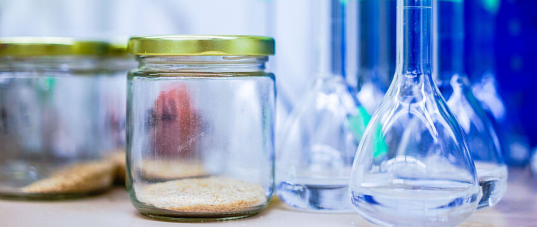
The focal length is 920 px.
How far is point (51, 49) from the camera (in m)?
0.496
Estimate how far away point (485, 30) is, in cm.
62.1
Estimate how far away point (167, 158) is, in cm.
44.9
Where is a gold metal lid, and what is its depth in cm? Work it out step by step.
Position in the image: (201, 45)
Endpoints: (129, 45), (273, 45)
Span in the image = 273 - 129 = 144 px
Real span ~ 7.0 cm
Distance = focal length * real span / span in the image = 920 * 7.0 / 144 = 44.7 cm
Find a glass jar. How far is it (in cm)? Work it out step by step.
Position in the image: (200, 127)
Endpoints: (198, 219), (203, 37)
Span in the image = sqrt((203 - 198)**2 + (219 - 37)**2) = 182 px
Real span ~ 8.9 cm
Distance = focal length * real span / span in the image = 920 * 8.9 / 182 = 45.0 cm
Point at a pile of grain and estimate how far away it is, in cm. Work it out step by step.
Position in the image: (203, 194)
Endpoints: (137, 194), (265, 196)
Span in the image = sqrt((265 - 137)**2 + (196 - 194)**2) = 128 px
Real span ~ 6.2 cm
Distance = focal length * real span / span in the image = 920 * 6.2 / 128 = 44.6 cm
